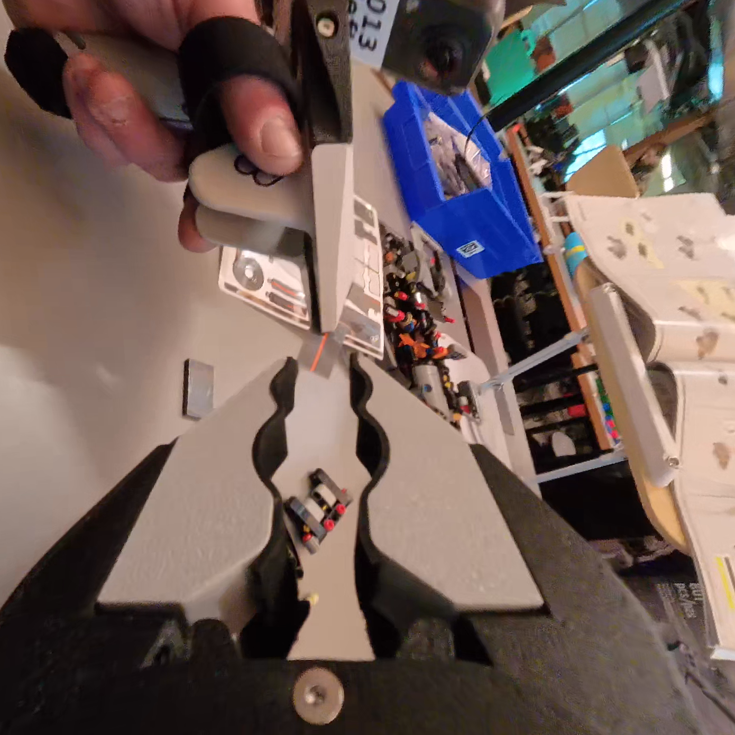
Compare the depth of pixel x=490, y=266 and pixel x=218, y=545; which is closer to the camera?
Pixel x=218, y=545.
Give the range difference of pixel x=442, y=69 relative to pixel x=131, y=18.
~71 mm.
Could you estimate how far pixel x=87, y=257 is from the camera?
~192 mm.
How far is it from pixel x=218, y=545 over to pixel x=131, y=18?
~191 mm.
Estimate the camera's range to pixel x=695, y=461.
~400 mm.
Need depth of pixel x=420, y=321 from the camera.
~419 mm.
